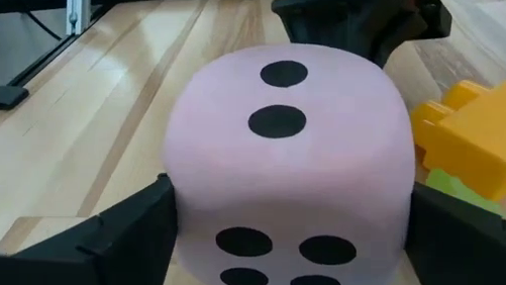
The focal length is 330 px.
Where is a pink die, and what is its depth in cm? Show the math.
Position in the image: (290, 151)
Edge pixels: (169, 175), (413, 175)
Apparent span = 413 - 169 = 244 px
Real span: about 6.7 cm
Depth = focal length * real span / apparent span = 330 * 6.7 / 244 = 9.1 cm
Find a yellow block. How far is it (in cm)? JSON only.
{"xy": [490, 133], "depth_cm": 15.5}
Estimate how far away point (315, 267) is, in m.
0.099
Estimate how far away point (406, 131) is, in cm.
8.9
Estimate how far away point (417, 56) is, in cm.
27.8
